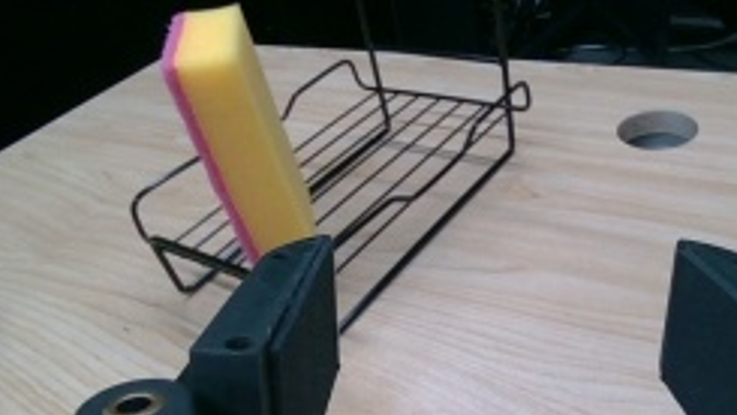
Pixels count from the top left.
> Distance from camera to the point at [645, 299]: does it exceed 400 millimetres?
No
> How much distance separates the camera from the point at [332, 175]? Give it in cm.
About 45.8 centimetres
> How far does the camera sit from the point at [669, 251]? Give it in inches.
About 12.3 inches
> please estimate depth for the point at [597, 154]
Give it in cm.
About 39.9 centimetres
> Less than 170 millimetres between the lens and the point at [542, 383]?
No
